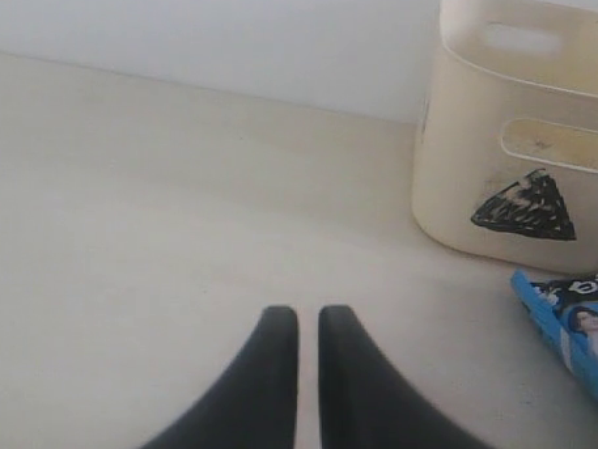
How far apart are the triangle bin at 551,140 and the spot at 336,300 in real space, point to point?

Approximately 0.200 m.

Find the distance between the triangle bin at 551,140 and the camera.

Approximately 0.466 m.

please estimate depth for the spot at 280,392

Approximately 0.084 m.

